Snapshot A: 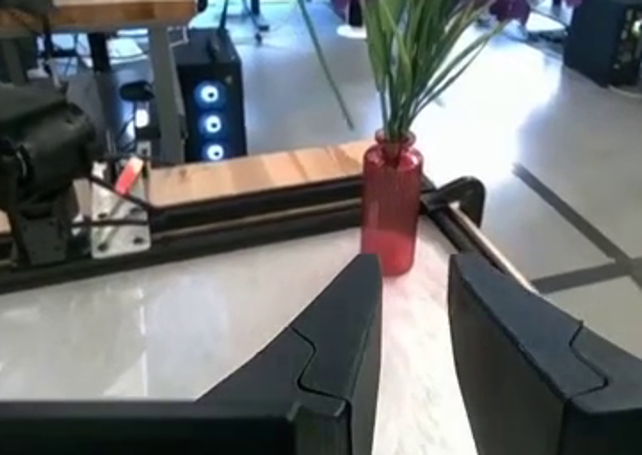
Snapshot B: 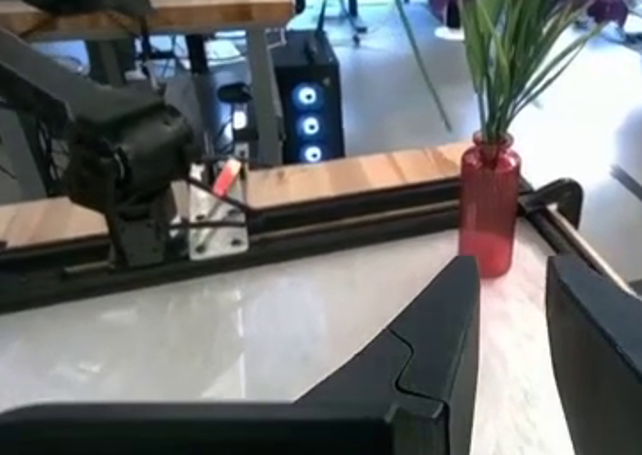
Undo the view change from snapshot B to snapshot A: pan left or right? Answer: left
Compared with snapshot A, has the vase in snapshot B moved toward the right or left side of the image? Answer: right
